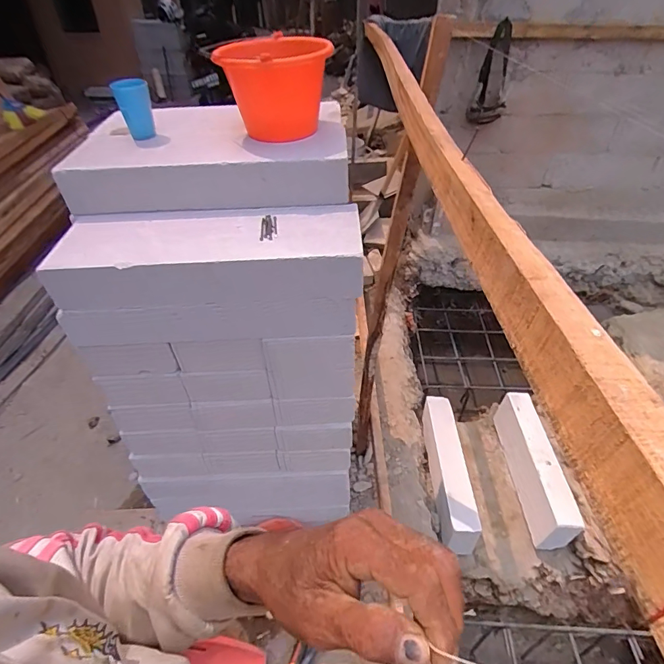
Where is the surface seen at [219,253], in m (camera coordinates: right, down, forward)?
(-0.207, -0.145, 0.784)

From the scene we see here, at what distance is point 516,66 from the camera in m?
2.38

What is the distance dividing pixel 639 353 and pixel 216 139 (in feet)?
7.67

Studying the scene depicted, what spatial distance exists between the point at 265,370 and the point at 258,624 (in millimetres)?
892

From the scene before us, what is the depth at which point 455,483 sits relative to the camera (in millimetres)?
1622

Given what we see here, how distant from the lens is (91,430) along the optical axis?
181.7cm

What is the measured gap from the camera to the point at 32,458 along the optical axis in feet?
5.65

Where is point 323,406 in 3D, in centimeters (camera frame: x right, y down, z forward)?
(-2.2, 18.3, 104.9)

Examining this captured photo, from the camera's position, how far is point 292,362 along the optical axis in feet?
3.13

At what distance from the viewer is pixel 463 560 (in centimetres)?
167.9

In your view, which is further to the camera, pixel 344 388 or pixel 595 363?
pixel 344 388

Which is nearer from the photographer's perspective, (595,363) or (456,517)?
(595,363)

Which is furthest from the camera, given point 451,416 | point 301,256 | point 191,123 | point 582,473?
point 451,416

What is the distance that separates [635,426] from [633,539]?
58 mm

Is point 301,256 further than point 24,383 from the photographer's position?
No

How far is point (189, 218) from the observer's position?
0.92m

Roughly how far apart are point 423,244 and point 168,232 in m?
2.27

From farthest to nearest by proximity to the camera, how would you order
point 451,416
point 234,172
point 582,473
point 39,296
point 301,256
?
point 39,296 → point 451,416 → point 234,172 → point 301,256 → point 582,473

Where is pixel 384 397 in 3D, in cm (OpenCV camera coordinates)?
(24.2, 30.3, 196.7)

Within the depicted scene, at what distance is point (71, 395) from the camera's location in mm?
1938

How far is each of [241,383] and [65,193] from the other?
543 mm

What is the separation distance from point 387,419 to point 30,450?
1.50 metres

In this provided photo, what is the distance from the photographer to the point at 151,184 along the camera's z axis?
2.882 ft
